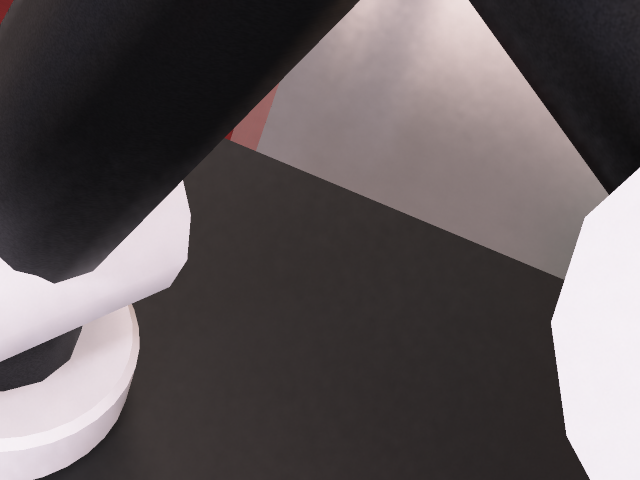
Q1. Find the depth of the surface at (47, 298). Tell me briefly.
A1. The surface at (47, 298) sits about 427 mm away.

Q2. The surface at (434, 377) is how far from the camera? Tell me briefly.
A2. I'd say 612 mm.

Q3. Length of the straight line joining the surface at (47, 298) and the surface at (372, 21)? Tell me briefly.
A3. Looks like 1836 mm.

Q4. Which one's nearer, the surface at (42, 440) or the surface at (161, 6)? Tell me briefly.
A4. I'd say the surface at (161, 6).

Q5. Estimate the distance from the camera to the surface at (433, 460). Tell me briefly.
A5. Close to 571 mm.

Q6. How far off is the surface at (434, 377) from the surface at (590, 158)? Tell me briefly.
A6. Somewhere around 406 mm.

Q7. Depth-wise, which is further back, the surface at (590, 158) or the surface at (372, 21)? Tell me briefly.
A7. The surface at (372, 21).

